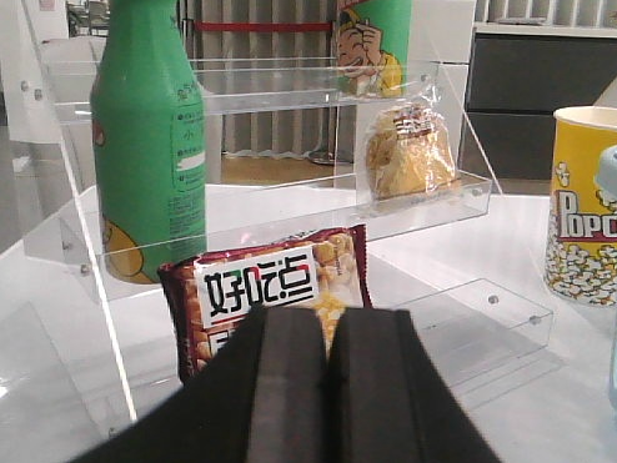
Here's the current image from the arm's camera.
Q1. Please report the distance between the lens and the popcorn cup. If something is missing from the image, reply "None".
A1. 56.0 cm

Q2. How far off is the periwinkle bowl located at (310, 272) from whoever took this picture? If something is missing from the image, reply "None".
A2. None

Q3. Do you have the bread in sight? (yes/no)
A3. yes

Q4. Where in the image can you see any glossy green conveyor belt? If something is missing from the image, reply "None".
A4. None

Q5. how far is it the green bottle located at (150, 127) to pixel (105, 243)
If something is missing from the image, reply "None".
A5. 8.3 cm

